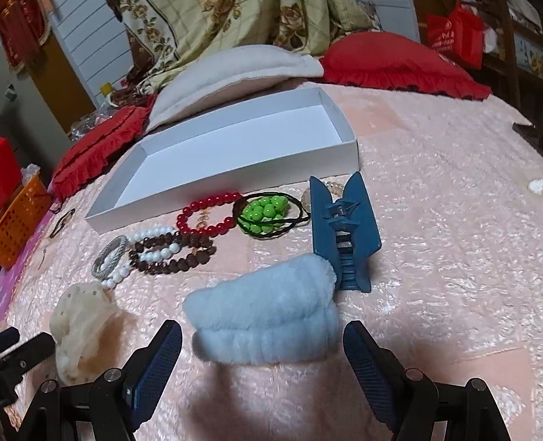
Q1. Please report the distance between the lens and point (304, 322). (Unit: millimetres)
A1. Close to 100 mm.

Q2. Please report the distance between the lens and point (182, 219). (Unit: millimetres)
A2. Close to 232 mm.

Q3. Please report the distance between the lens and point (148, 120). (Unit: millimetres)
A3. Close to 478 mm.

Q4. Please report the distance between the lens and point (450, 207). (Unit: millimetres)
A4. Close to 164 mm.

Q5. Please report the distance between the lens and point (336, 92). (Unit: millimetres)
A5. Close to 385 mm.

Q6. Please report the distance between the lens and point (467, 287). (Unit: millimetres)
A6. Close to 117 mm.

